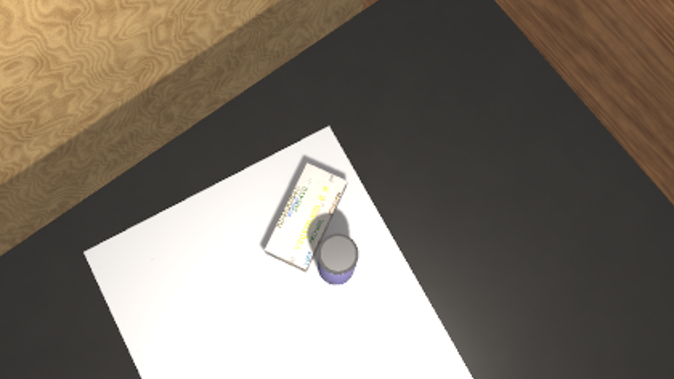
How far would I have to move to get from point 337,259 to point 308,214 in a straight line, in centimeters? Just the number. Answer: 13.1
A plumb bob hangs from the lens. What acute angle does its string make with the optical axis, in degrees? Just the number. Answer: 13
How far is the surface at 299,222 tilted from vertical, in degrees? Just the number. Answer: 90
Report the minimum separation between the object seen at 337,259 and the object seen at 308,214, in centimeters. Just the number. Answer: 0.9
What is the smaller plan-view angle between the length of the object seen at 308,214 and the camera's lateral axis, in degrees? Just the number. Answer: 65
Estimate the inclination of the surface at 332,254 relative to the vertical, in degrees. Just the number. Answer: 90
